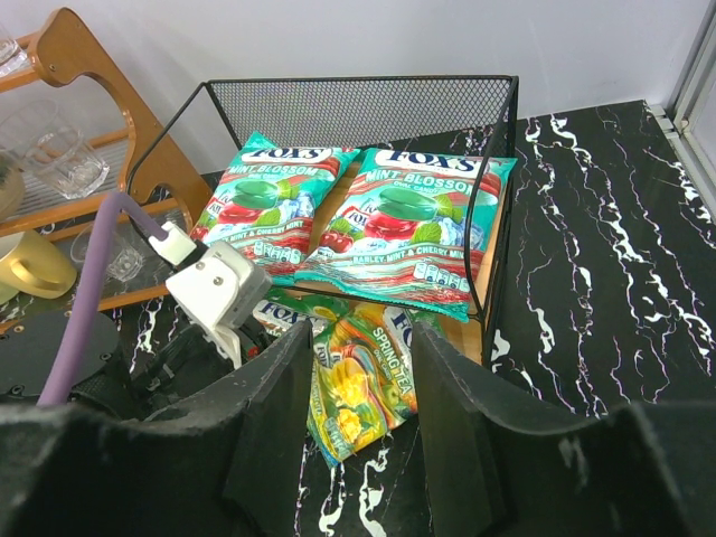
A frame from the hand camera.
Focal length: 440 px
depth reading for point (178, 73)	23 inches.
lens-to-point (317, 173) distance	15 inches.
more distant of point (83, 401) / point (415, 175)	Point (415, 175).
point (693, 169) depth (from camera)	21 inches.
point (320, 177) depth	15 inches.
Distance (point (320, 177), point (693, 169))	19 inches.
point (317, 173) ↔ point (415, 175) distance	3 inches.
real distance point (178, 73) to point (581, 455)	27 inches.
